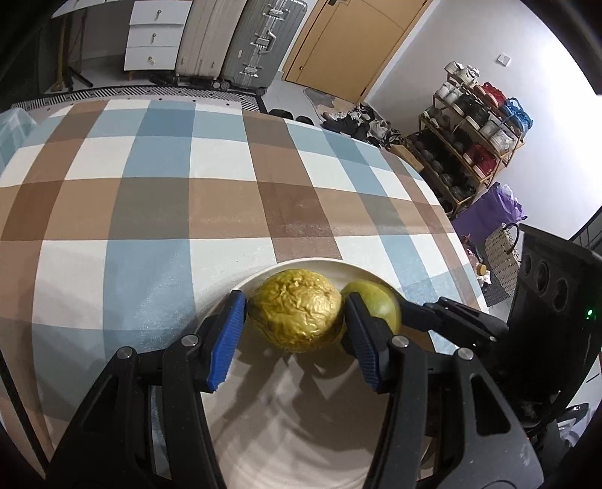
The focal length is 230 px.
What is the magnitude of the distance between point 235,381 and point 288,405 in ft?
0.120

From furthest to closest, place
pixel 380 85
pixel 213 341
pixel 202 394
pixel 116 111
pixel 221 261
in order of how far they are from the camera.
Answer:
pixel 380 85, pixel 116 111, pixel 221 261, pixel 202 394, pixel 213 341

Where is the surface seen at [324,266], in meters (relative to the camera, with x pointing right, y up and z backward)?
(0.021, -0.022, -0.161)

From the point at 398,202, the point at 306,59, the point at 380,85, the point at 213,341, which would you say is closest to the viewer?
the point at 213,341

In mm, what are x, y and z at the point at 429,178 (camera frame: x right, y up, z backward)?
(937, 402, -1391)

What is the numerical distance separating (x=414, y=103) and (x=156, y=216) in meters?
2.227

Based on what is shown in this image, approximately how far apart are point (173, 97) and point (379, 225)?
4.239ft

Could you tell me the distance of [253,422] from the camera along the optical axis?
100 mm

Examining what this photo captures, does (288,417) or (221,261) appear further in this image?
(221,261)

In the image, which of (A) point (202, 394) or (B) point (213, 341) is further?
(A) point (202, 394)

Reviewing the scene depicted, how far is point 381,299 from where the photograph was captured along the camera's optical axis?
134 mm

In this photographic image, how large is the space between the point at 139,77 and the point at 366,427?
1.763 meters

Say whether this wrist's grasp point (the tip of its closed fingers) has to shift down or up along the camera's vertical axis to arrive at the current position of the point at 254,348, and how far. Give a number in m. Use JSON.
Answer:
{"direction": "down", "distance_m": 0.034}

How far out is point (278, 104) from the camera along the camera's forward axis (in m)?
1.381

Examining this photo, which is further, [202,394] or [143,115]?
[143,115]

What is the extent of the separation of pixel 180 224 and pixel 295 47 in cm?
204.4

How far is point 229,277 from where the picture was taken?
15.3 centimetres

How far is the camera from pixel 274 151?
0.835 feet

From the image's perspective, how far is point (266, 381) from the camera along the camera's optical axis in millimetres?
119

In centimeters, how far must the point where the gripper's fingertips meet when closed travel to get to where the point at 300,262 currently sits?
2.7

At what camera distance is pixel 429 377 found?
2.35 inches

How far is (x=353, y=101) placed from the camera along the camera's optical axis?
6.913 feet

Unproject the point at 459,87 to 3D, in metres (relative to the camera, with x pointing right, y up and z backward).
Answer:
(1.110, 1.002, -1.016)

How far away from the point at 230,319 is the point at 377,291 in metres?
0.094

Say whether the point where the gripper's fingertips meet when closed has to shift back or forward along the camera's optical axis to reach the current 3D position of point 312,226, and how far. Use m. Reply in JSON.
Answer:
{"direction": "forward", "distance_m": 0.081}

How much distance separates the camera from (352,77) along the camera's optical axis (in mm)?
1841

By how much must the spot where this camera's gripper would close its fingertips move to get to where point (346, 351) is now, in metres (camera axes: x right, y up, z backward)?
(0.034, -0.042, -0.007)
